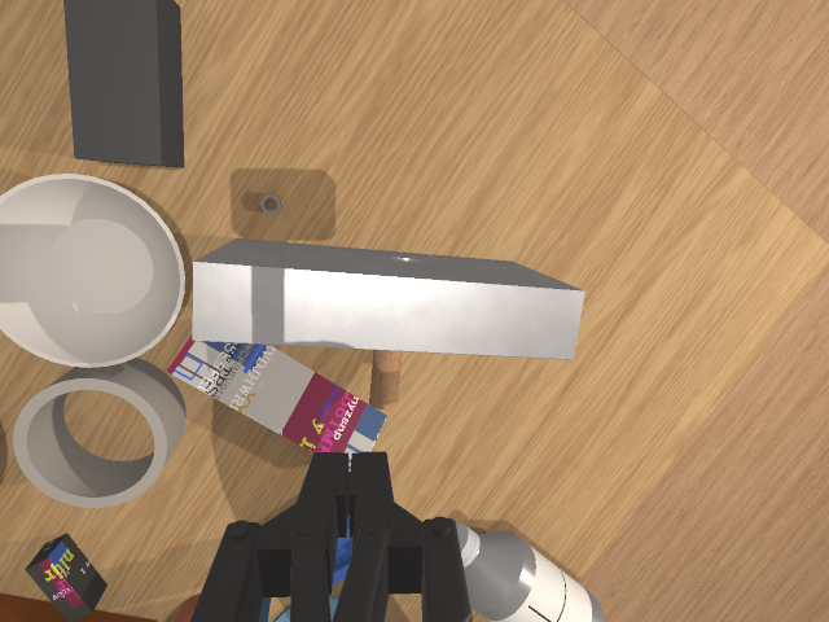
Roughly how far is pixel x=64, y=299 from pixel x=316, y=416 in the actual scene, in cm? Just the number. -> 19
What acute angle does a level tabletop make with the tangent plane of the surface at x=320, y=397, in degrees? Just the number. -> 35
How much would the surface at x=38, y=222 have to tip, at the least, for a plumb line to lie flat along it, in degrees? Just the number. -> 45
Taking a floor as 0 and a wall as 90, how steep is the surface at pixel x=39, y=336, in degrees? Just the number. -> 60
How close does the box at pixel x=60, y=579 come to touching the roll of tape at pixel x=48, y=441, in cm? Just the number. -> 6
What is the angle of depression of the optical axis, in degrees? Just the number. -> 74
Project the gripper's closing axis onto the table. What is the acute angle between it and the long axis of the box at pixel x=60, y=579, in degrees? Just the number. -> 65
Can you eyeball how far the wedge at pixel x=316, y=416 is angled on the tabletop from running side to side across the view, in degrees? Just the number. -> 36
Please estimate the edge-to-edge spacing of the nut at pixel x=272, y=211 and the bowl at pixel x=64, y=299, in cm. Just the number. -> 6
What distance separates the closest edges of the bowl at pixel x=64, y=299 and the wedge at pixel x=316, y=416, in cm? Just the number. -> 2
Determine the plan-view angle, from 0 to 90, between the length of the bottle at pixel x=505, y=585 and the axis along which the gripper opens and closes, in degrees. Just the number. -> 42
